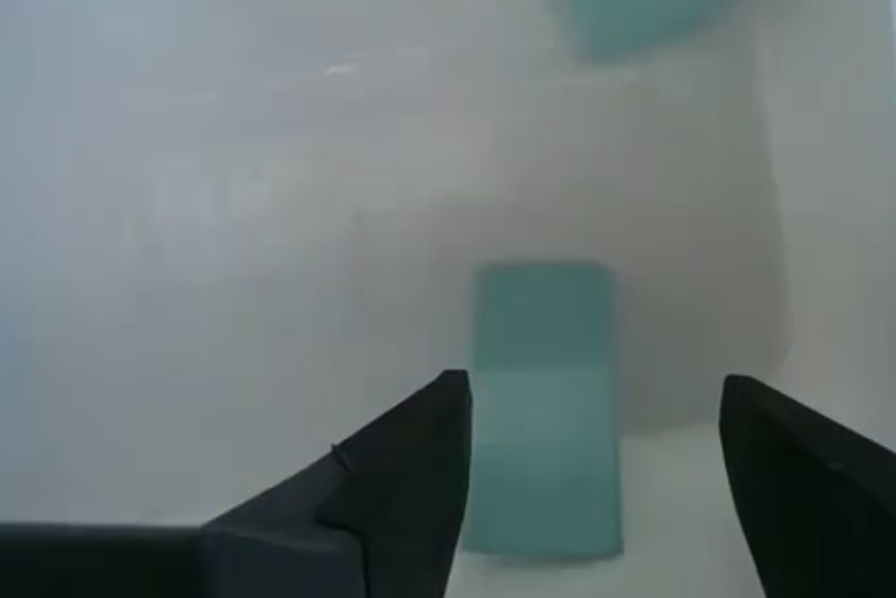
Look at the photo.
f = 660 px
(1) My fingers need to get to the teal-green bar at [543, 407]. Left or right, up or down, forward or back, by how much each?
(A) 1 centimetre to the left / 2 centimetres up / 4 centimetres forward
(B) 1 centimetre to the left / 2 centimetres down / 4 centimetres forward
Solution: B
